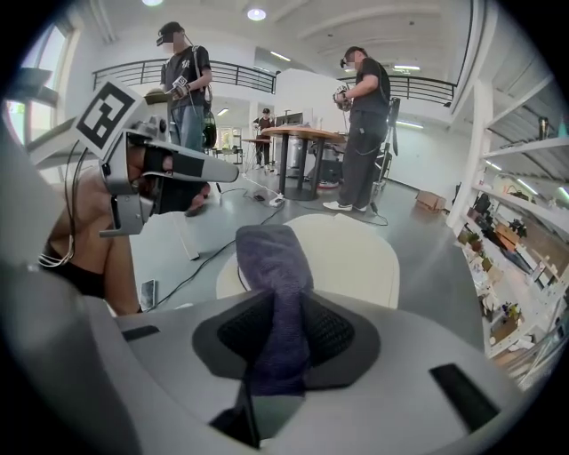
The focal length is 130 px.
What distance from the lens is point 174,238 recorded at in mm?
786

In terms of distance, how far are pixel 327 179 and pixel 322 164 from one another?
0.876 feet

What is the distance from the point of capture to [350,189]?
1.220m

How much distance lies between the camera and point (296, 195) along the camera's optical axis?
172.3 centimetres

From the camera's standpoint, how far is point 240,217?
1116mm

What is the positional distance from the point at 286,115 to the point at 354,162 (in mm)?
3732

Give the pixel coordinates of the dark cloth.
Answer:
[273, 257]

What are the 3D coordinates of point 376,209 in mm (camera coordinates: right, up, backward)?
(1109, 169, -1449)

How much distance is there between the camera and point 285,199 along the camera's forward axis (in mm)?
1549

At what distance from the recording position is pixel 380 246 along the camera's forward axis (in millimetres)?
201

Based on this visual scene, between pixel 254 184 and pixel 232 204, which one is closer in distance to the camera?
pixel 232 204

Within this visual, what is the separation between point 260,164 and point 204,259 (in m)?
3.591

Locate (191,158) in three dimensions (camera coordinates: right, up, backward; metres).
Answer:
(-0.097, 0.067, -0.114)

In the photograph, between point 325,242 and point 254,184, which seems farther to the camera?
point 254,184

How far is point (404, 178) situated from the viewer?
3.802 m

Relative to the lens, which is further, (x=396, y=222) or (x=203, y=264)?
(x=396, y=222)

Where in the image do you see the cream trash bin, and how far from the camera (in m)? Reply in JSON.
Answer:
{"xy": [360, 259], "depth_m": 0.174}

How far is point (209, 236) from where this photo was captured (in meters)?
0.844

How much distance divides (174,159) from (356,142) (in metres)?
1.320
